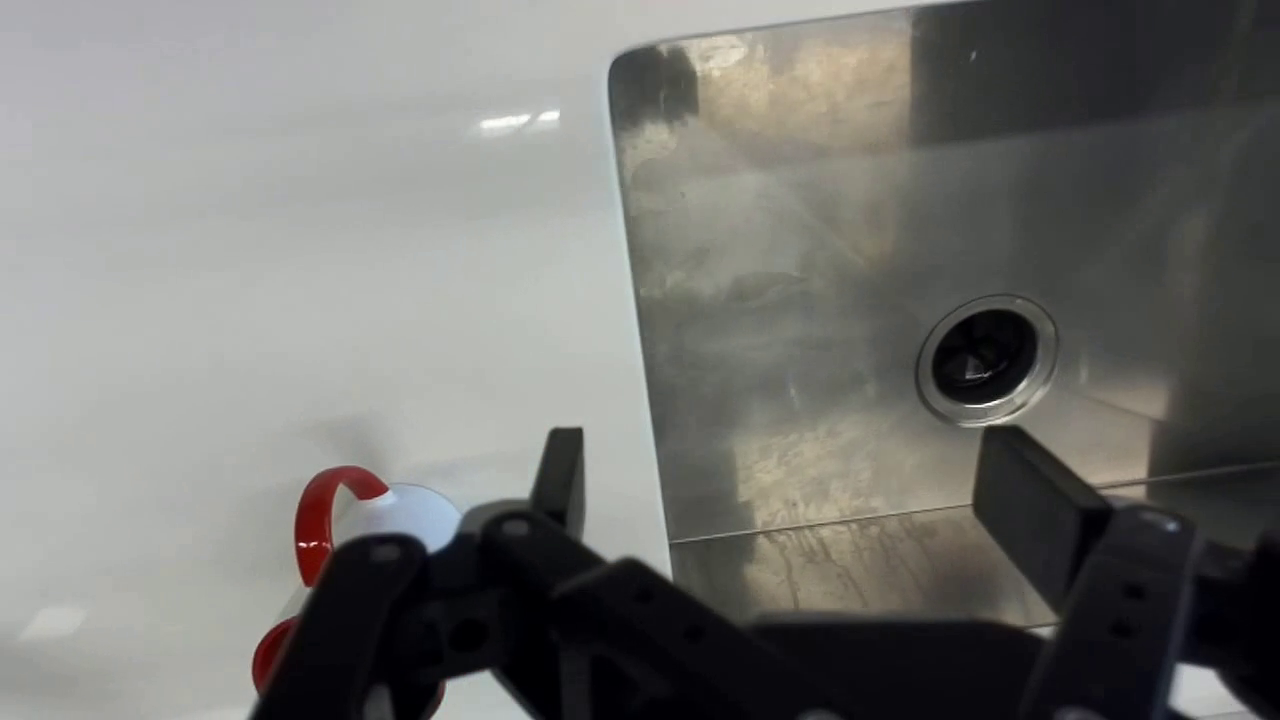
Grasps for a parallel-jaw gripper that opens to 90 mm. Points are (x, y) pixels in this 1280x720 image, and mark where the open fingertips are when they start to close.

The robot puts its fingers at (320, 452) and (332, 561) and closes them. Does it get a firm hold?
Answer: Yes

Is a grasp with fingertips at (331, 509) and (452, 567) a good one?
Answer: No

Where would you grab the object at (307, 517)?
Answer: [[283, 519], [374, 511]]

